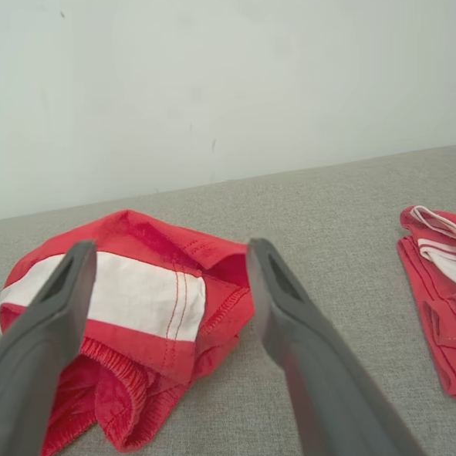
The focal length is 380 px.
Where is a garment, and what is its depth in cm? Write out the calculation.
Pixel: (131, 297)
Endpoints: (99, 219), (164, 421)
Span in the image = √((164 − 99)² + (421 − 219)²) = 212 px
Actual span ≈ 12.4 cm
Depth = focal length × actual span ÷ span in the image = 380 × 12.4 ÷ 212 = 22.2 cm
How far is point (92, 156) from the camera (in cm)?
65.2
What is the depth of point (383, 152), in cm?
58.6
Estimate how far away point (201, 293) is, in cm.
21.3
